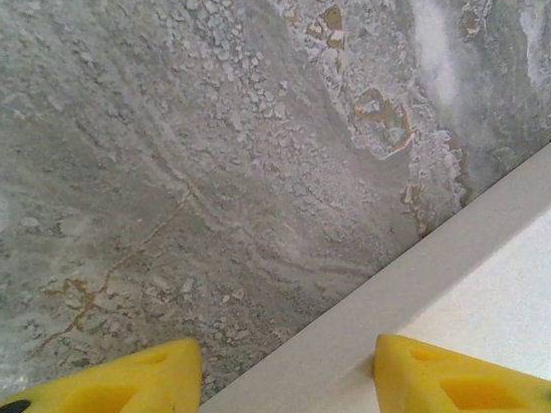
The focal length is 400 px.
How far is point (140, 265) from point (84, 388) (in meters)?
0.03

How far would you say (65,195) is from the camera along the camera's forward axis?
80mm

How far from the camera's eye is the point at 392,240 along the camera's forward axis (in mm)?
120

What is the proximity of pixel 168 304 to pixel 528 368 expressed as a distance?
0.401ft

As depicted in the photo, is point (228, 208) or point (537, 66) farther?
point (537, 66)

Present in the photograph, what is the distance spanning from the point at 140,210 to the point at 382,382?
0.216ft

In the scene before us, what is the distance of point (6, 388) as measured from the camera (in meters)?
0.09

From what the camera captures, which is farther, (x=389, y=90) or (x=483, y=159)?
(x=483, y=159)

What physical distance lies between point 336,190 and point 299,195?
0.01 m

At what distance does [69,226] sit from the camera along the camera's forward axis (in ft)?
0.27

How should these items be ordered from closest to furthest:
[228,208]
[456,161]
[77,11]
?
1. [77,11]
2. [228,208]
3. [456,161]

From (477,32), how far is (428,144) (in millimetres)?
35

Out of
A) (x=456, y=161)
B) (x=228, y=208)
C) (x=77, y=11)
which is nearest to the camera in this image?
(x=77, y=11)

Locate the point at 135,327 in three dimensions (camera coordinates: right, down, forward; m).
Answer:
(-0.033, 0.029, 0.093)

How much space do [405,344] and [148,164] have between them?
0.219ft

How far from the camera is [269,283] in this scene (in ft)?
0.35

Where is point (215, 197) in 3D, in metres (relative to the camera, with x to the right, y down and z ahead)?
(-0.014, -0.002, 0.093)

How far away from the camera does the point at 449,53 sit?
0.11m

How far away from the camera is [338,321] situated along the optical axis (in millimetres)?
107

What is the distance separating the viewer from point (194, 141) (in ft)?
0.29

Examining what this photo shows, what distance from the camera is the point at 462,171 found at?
12.5cm

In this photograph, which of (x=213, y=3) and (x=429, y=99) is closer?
(x=213, y=3)

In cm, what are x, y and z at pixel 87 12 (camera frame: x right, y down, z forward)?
(-3.5, -3.6, 7.3)
